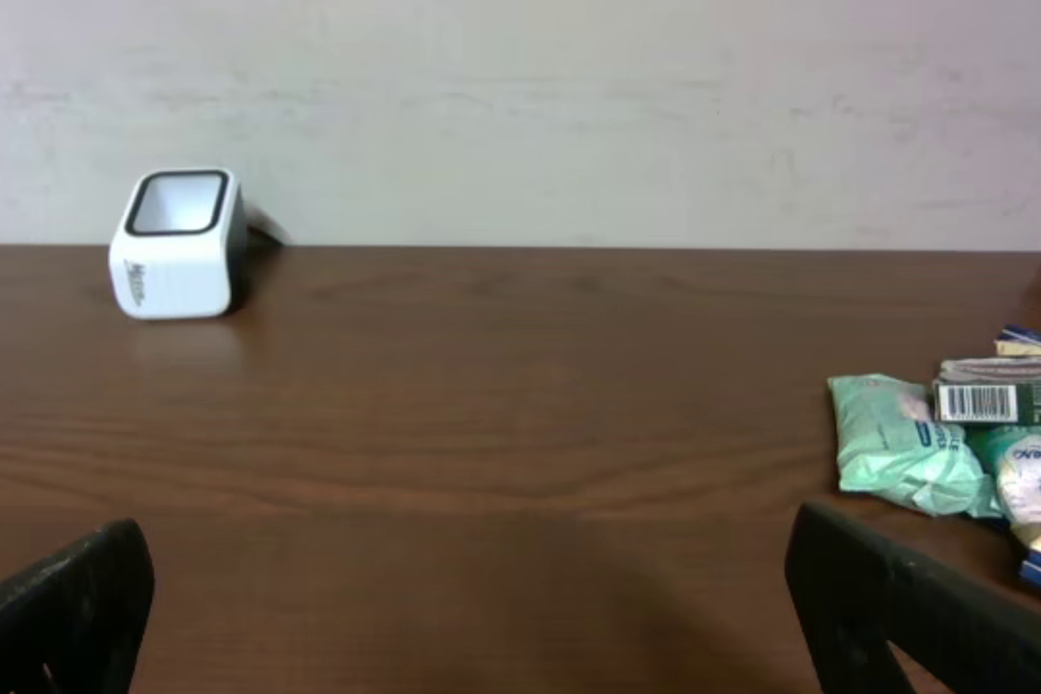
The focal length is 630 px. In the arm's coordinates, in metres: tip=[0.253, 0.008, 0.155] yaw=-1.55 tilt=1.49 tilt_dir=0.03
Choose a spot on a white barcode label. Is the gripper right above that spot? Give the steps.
White barcode label: at (970, 403)
Spot straight below the gripper: below the image
Gap right in the image ~ 0.266 m
Gap up in the image ~ 0.206 m
Image right, in the arm's axes = (cos(yaw), sin(yaw)) = (cos(-1.55), sin(-1.55)) = (0.021, -1.000)
Image up, in the arm's axes = (-sin(yaw), cos(yaw)) = (1.000, 0.021)
Move = gap right * image right + gap up * image up = 0.266 * (0.021, -1.000) + 0.206 * (1.000, 0.021) = (0.212, -0.262) m
New position = tip + move = (0.253, 0.008) + (0.212, -0.262) = (0.465, -0.254) m
Distance to move = sqrt(0.212**2 + (-0.262)**2) = 0.337 m
Lined up (within 0.02 m)? 0.337 >= 0.02, so no
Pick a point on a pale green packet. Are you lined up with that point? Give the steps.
Pale green packet: at (910, 463)
Spot straight below the gripper: below the image
Gap right in the image ~ 0.226 m
Gap up in the image ~ 0.180 m
Image right, in the arm's axes = (cos(yaw), sin(yaw)) = (cos(-1.55), sin(-1.55)) = (0.021, -1.000)
Image up, in the arm's axes = (-sin(yaw), cos(yaw)) = (1.000, 0.021)
Move = gap right * image right + gap up * image up = 0.226 * (0.021, -1.000) + 0.180 * (1.000, 0.021) = (0.185, -0.222) m
New position = tip + move = (0.253, 0.008) + (0.185, -0.222) = (0.438, -0.214) m
Distance to move = sqrt(0.185**2 + (-0.222)**2) = 0.289 m
Lined up (within 0.02 m)? 0.289 >= 0.02, so no
